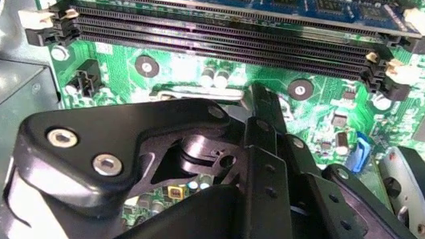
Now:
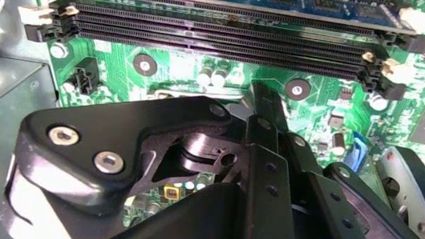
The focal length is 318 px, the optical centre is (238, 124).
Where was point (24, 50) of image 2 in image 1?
[25, 53]
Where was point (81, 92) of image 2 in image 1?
[83, 94]
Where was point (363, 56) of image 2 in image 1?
[367, 56]
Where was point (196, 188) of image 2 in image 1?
[200, 187]
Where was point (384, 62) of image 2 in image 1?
[388, 62]
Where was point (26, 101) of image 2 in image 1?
[28, 104]
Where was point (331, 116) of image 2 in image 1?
[334, 116]
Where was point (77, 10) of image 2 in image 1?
[77, 13]
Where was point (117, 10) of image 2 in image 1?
[118, 13]
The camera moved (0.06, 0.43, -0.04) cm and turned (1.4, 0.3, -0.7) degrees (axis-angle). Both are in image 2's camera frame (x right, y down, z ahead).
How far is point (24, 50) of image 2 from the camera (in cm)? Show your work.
In image 1: (25, 53)
Lens distortion: small
Without the rotation = (25, 53) rotated by (-1.4, -0.3, 0.7) degrees = (25, 58)
Shift in y = 58 - 50 = 8 px, too small to triangulate
Estimated depth ≈ 17.0 cm
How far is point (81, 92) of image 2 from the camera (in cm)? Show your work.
In image 1: (83, 94)
Lens distortion: small
Without the rotation = (83, 94) rotated by (-1.4, -0.3, 0.7) degrees = (82, 100)
Shift in y = 100 - 92 = 8 px, too small to triangulate
Estimated depth ≈ 15.7 cm
